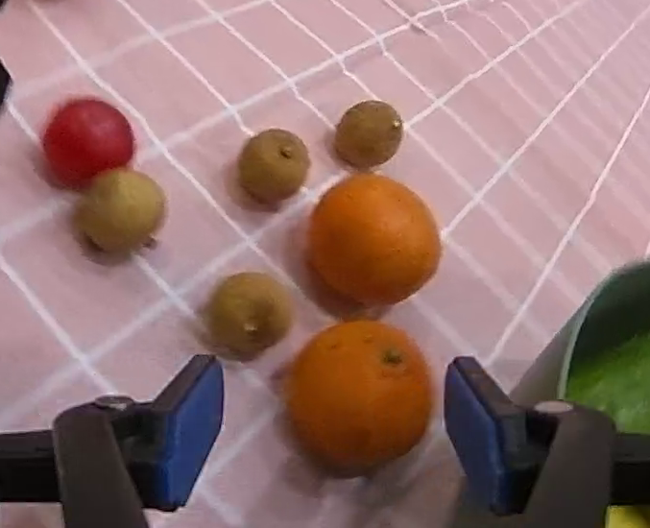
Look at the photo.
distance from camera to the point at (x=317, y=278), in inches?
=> 9.9 inches
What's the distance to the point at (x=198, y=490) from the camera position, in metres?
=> 0.190 metres
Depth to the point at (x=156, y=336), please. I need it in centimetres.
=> 20.9 centimetres
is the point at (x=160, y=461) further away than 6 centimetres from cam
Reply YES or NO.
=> YES
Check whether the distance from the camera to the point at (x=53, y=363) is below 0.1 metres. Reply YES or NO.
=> NO
